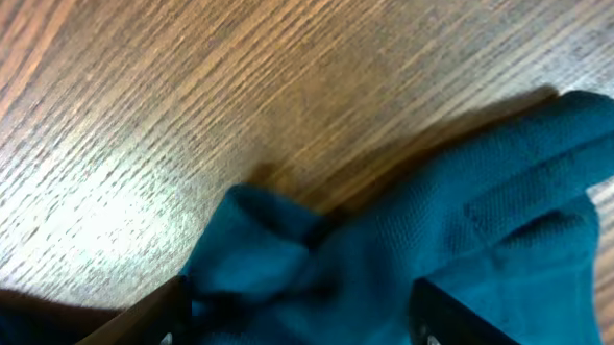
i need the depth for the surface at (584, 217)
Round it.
9 centimetres

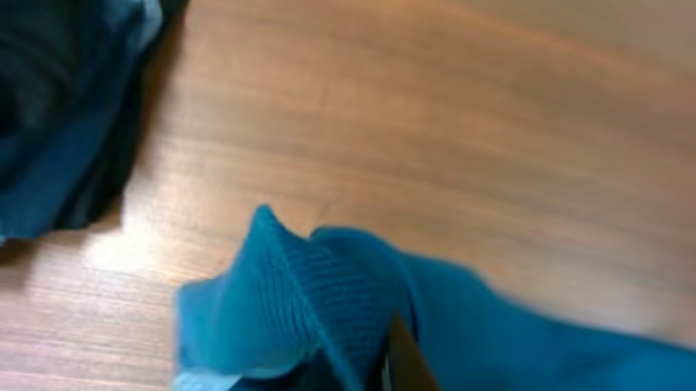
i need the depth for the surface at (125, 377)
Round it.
39 centimetres

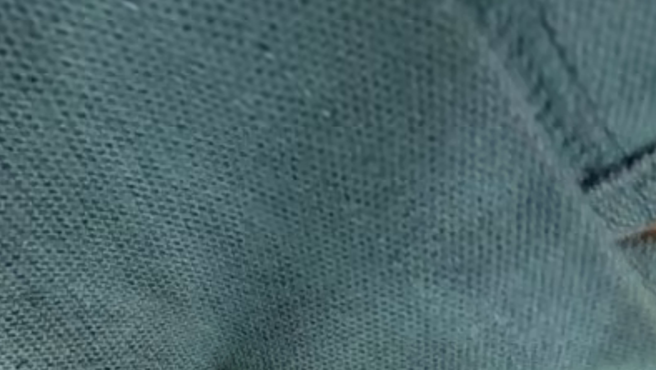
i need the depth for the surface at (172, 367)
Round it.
8 centimetres

